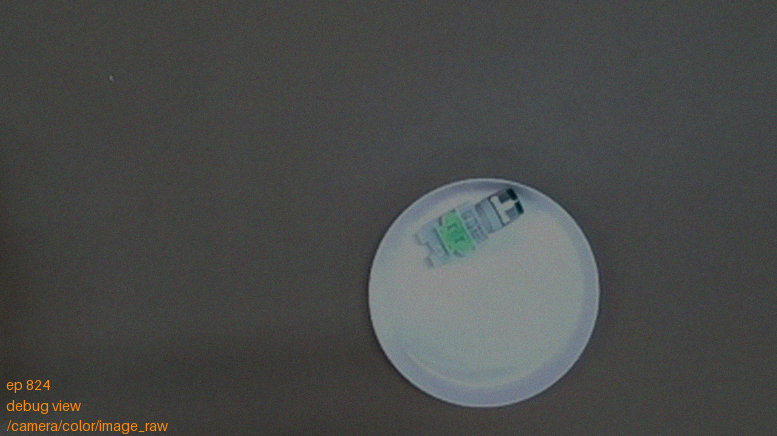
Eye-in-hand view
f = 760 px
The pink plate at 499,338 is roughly 0.188 meters across.
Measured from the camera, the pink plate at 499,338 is 0.630 meters away.
